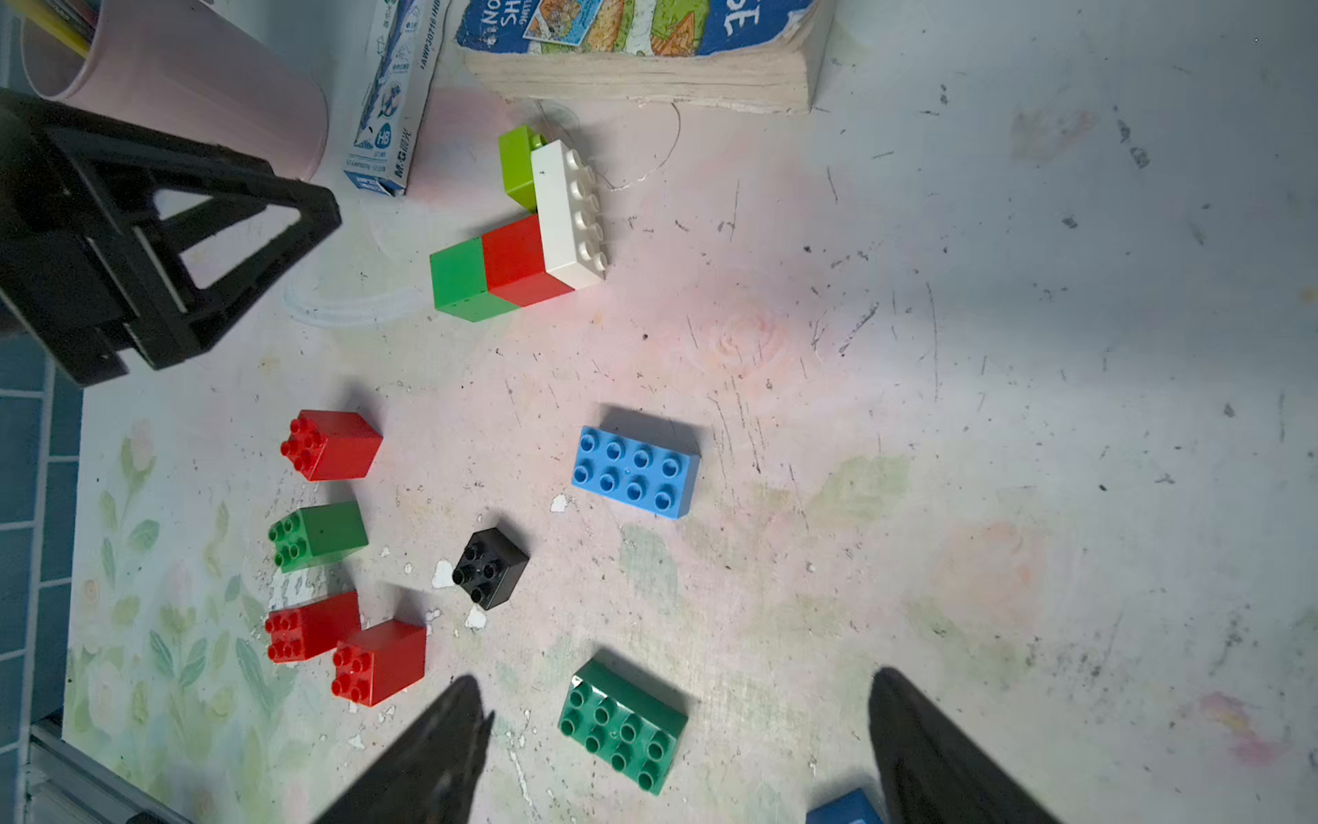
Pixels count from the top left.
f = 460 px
If pixels are streamed from the bottom row upward, does the green brick at (615, 719) arrive after the white brick at (565, 178)?
no
Compared with the lime brick at (519, 141), does the green brick at (615, 719) have more room between it and the photo's top edge?
yes
